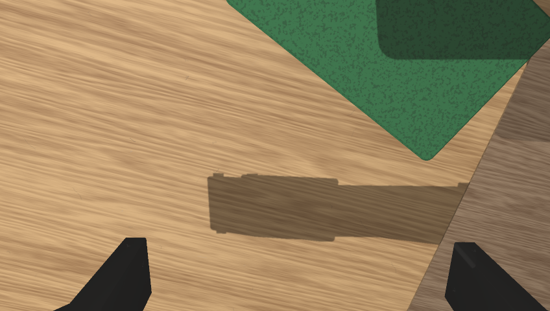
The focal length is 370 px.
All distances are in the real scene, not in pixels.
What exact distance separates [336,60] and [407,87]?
0.031m

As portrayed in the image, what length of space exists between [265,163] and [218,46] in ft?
0.196

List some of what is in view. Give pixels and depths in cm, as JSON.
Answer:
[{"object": "sponge", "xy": [408, 56], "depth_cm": 14.5}]

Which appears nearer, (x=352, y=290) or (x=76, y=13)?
(x=76, y=13)

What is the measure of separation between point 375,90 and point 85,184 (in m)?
0.148

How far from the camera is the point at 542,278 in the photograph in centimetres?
100.4

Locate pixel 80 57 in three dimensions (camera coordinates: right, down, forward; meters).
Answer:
(-0.088, -0.044, 0.169)

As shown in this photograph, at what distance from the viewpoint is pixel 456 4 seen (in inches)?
5.45

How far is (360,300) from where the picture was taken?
8.45 inches

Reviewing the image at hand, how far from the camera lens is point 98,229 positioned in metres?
0.199

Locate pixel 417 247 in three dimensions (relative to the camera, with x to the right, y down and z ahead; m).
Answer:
(0.077, 0.050, 0.202)

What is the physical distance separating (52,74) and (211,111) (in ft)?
0.241

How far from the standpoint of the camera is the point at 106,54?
0.553 feet

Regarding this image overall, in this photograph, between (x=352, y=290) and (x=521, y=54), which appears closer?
(x=521, y=54)

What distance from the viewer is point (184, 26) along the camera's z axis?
165 mm

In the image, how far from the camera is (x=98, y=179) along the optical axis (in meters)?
0.189

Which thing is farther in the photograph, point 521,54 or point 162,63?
point 162,63

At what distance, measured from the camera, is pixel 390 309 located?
21.7cm
